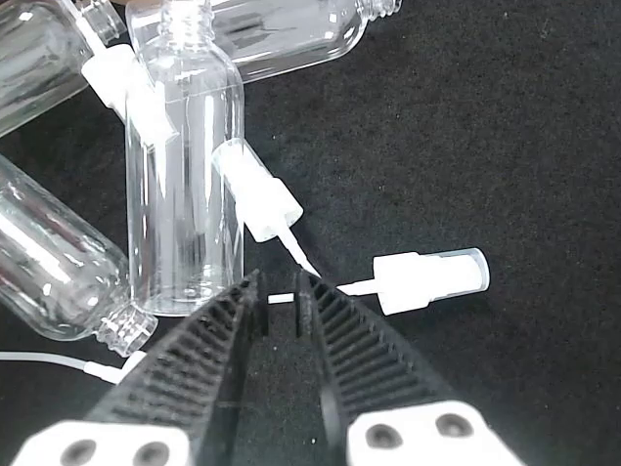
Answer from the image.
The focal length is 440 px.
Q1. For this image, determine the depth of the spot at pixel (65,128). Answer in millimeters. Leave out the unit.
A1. 208

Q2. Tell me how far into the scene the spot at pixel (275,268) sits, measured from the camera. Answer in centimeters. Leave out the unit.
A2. 19.2

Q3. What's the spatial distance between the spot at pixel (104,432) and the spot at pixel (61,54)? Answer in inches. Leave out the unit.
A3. 6.6

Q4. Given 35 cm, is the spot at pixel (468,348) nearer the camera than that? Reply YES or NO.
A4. YES.

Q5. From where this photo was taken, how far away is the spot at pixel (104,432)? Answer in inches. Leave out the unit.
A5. 3.0

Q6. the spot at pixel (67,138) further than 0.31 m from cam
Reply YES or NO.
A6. NO.

